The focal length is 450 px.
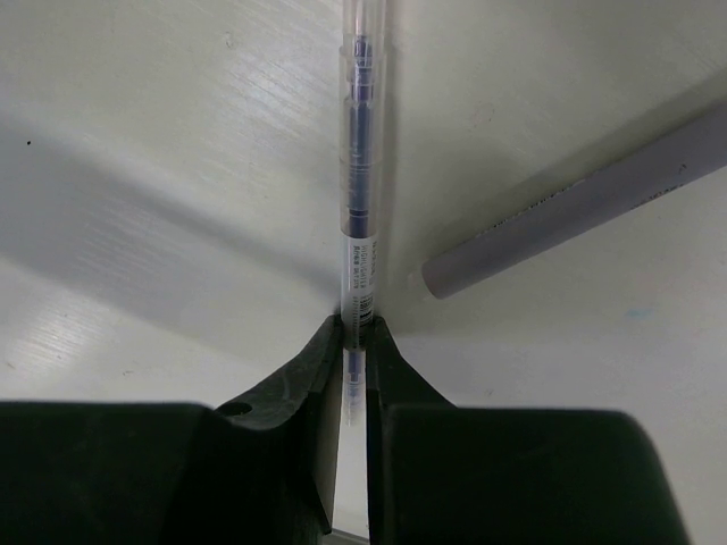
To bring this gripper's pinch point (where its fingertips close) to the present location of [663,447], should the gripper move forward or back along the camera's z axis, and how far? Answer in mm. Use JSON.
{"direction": "forward", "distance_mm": 28}

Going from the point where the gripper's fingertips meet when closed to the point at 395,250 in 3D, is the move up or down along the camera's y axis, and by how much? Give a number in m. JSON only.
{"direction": "up", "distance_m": 0.024}

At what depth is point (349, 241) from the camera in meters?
0.12

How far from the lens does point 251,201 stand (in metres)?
0.12

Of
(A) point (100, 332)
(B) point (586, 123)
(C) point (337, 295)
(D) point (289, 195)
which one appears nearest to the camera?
(B) point (586, 123)

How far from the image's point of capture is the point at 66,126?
0.11m

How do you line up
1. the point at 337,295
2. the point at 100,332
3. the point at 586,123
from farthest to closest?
the point at 100,332, the point at 337,295, the point at 586,123

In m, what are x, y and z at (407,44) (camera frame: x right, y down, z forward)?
(0.007, -0.044, 0.086)

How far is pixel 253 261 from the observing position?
0.13m

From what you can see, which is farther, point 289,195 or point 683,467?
point 683,467

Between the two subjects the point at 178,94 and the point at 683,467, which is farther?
the point at 683,467

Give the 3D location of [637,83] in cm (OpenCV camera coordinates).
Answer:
(5.1, -3.6, 8.6)

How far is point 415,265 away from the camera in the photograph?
125 mm

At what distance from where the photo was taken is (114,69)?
96 millimetres

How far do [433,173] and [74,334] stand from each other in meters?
0.15

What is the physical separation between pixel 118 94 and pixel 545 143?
9.6cm

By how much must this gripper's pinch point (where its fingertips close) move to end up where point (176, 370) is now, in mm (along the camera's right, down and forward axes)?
(-74, 22, 30)

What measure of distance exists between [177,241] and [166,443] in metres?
0.11

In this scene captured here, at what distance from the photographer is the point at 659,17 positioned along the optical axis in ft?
0.26

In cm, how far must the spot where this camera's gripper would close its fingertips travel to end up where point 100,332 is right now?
9.9

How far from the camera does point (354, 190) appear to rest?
0.11 meters

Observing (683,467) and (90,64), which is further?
(683,467)

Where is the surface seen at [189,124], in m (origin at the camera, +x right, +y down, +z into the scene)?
(-0.043, -0.034, 0.103)

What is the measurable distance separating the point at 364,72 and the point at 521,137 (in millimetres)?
37

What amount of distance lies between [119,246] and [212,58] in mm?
71

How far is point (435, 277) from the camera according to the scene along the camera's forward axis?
12.1cm

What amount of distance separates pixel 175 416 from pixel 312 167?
0.269 feet
